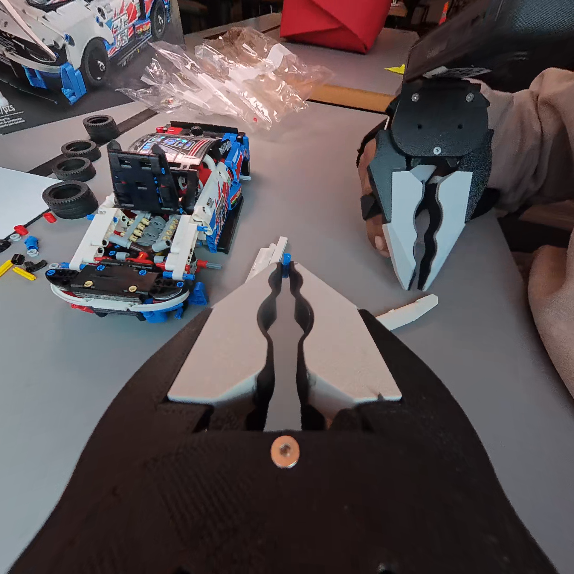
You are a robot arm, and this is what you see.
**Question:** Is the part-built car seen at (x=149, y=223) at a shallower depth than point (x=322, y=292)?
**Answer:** No

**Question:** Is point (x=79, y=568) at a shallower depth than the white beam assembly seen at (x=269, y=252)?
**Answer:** Yes

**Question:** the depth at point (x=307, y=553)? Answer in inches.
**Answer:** About 1.5 in from the camera.

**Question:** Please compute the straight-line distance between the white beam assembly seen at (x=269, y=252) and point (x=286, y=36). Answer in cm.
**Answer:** It comes to 94.1 cm.

